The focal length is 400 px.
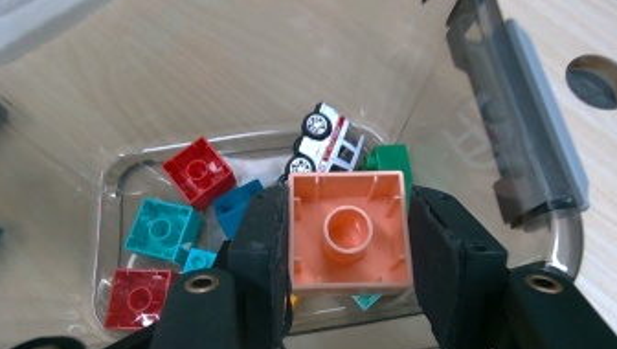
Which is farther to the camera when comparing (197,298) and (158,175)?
(158,175)

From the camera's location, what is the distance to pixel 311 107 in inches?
11.45

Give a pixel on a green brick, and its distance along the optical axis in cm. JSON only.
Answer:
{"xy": [390, 158], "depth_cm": 24.5}

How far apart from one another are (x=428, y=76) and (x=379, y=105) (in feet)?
0.28

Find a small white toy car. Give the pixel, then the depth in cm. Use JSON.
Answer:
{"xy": [327, 140], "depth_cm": 23.0}

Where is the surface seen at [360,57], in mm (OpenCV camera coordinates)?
(40, -88, 305)

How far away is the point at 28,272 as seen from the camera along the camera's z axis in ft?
0.81

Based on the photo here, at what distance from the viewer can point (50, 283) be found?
245 millimetres

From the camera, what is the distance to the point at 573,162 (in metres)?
0.15

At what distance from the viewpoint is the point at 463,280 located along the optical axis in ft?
0.23

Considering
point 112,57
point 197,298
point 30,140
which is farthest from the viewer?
point 112,57

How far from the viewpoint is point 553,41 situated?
31.3 cm

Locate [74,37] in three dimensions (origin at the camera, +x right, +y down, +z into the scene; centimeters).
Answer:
(-18.5, -10.8, 32.1)

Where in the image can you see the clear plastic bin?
(515, 127)

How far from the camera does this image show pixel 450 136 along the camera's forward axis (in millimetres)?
187

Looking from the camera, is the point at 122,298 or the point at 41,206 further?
the point at 41,206

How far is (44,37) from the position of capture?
32.1 cm

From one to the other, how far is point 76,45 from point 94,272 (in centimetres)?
18.4

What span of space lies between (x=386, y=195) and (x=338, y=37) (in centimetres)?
24.1

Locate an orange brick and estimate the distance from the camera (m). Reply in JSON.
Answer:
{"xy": [349, 230], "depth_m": 0.093}

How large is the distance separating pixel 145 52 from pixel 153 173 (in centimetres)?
10.5
